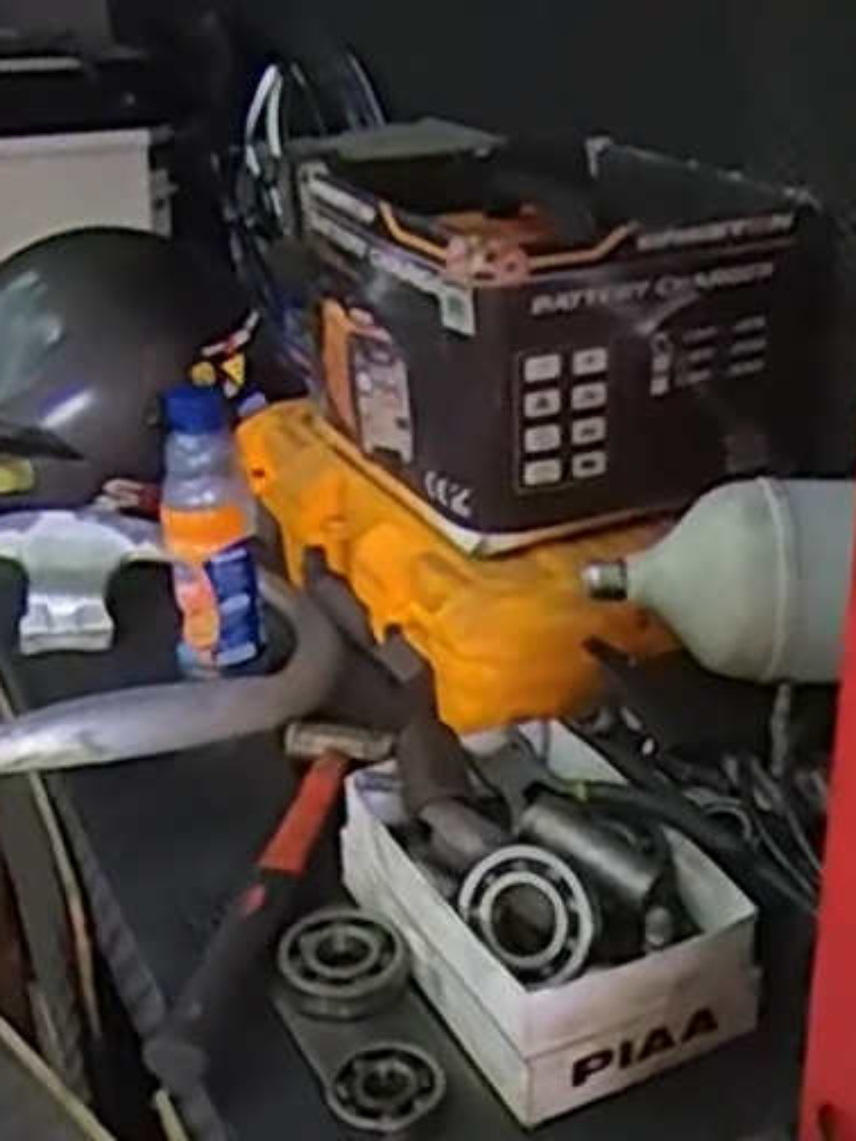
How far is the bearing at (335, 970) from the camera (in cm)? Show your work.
Edge pixels: (276, 962), (409, 962)
Real size ≈ 7.0 cm
Apparent size = 409 − 276 = 133 px
Focal length ≈ 1500 px
Distance = focal length × real size ÷ apparent size = 1500 × 7.0 ÷ 133 = 78.9 cm
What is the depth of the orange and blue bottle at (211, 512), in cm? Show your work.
Edge pixels: (199, 385), (220, 676)
Real size ≈ 20.6 cm
Apparent size = √((220 − 199)² + (676 − 385)²) = 292 px
Distance = focal length × real size ÷ apparent size = 1500 × 20.6 ÷ 292 = 105.8 cm
